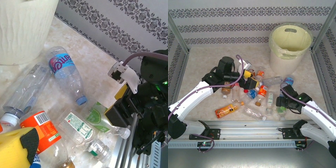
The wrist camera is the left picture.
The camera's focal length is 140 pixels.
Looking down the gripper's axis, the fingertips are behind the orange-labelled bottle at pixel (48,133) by 6 inches.
